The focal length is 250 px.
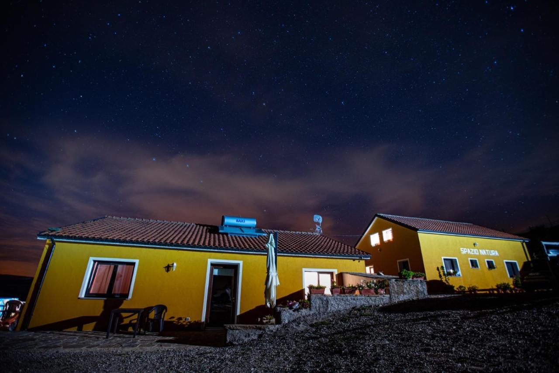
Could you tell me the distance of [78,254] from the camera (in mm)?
11000

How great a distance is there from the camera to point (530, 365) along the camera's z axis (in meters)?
3.76

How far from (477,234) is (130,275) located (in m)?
25.6

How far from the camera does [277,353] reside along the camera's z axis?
6.33 metres

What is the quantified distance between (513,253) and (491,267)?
136 inches

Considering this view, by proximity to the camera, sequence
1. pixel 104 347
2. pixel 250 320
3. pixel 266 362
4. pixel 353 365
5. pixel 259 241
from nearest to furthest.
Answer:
1. pixel 353 365
2. pixel 266 362
3. pixel 104 347
4. pixel 250 320
5. pixel 259 241

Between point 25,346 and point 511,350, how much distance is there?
473 inches

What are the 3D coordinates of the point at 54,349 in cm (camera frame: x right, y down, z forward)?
(-638, 462, 700)

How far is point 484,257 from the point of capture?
20219 mm

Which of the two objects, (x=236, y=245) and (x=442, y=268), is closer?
(x=236, y=245)

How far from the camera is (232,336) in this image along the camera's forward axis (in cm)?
788

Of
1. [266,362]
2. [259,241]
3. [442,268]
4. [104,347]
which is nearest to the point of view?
[266,362]

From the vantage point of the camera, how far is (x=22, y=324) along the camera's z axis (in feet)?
32.0

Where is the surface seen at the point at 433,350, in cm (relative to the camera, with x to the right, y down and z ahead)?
(304, 324, 487)

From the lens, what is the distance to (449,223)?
81.4ft

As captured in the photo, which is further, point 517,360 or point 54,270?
point 54,270

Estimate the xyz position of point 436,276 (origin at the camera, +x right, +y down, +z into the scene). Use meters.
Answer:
(11.66, 6.63, 18.30)

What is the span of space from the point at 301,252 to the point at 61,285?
1094cm

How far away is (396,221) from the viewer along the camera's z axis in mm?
21859

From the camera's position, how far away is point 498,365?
12.9 feet

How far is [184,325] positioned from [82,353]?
15.2ft

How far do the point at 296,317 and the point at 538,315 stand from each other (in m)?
6.47

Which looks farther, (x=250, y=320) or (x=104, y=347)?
(x=250, y=320)
